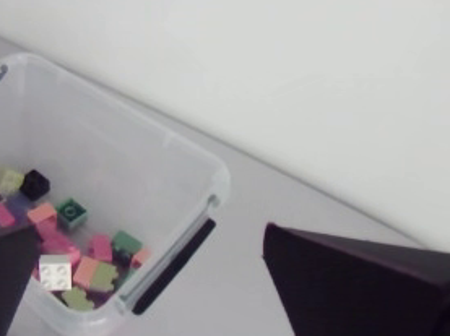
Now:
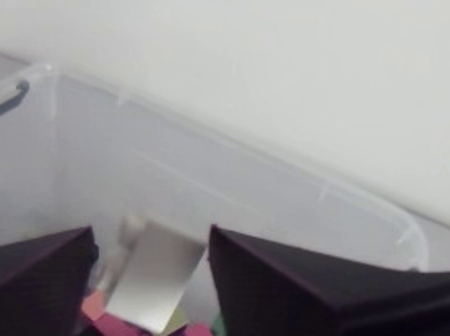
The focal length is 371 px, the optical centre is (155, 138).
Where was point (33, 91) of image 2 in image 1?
[10, 72]
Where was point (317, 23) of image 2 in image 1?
[236, 30]
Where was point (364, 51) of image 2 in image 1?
[274, 53]
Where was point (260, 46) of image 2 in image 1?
[193, 46]
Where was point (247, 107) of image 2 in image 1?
[185, 94]
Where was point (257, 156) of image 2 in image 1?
[128, 117]
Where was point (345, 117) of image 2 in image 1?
[261, 106]
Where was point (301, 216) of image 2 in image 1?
[155, 157]
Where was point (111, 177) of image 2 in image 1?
[54, 129]
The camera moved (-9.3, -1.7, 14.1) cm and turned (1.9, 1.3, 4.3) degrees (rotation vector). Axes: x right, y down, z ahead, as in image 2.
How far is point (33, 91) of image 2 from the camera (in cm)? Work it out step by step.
Match in image 1: (10, 72)
Lens distortion: too large to triangulate
Depth by eye ≈ 25.4 cm
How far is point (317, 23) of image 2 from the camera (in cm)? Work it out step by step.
Match in image 1: (236, 30)
Lens distortion: too large to triangulate
Depth by eye ≈ 38.6 cm
